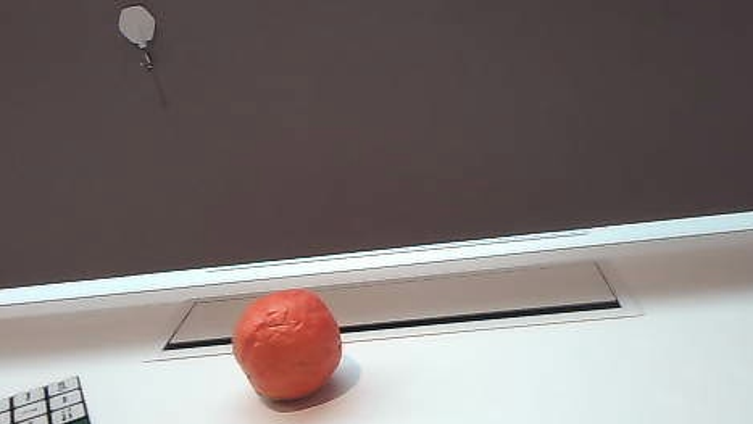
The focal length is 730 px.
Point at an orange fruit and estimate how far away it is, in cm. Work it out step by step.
Pixel: (286, 342)
Opposite edges: (264, 296), (312, 392)
Size in pixels = √((312 − 264)² + (392 − 296)²) = 107 px
Real size ≈ 7.1 cm
Distance = focal length × real size ÷ size in pixels = 730 × 7.1 ÷ 107 = 48.4 cm
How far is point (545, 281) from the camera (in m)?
0.63
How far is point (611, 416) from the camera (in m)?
0.44
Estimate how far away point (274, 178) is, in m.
0.67
